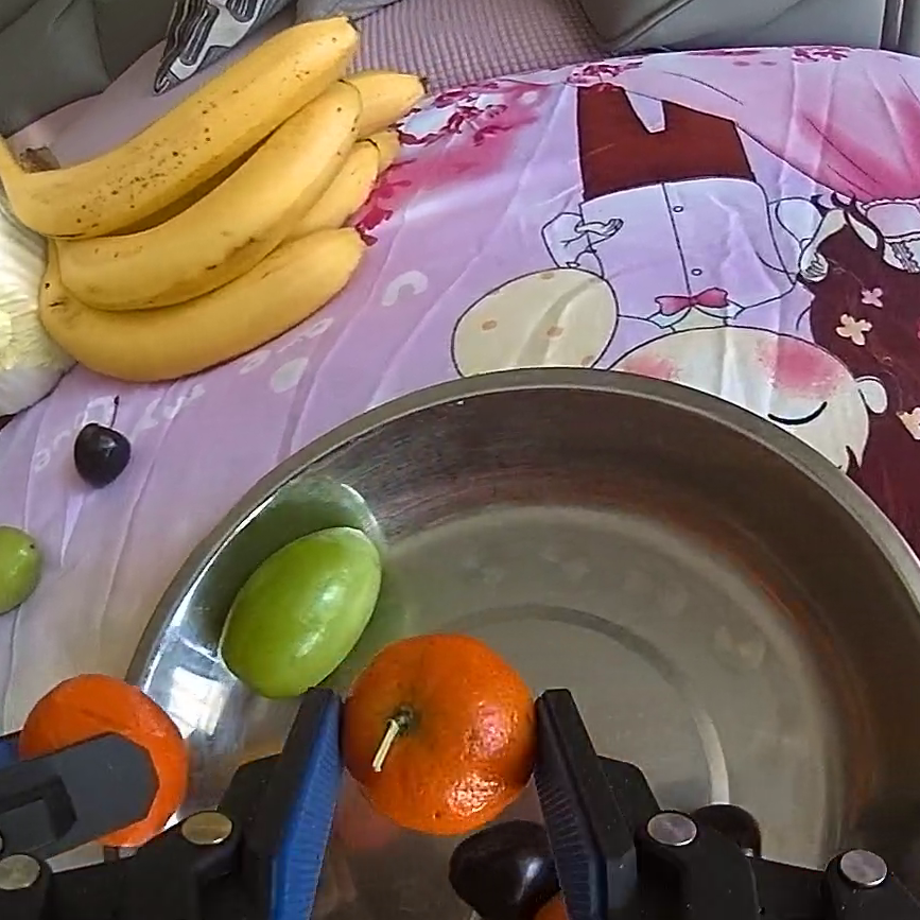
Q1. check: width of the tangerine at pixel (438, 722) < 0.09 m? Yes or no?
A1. yes

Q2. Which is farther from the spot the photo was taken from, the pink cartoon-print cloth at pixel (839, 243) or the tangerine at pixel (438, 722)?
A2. pink cartoon-print cloth

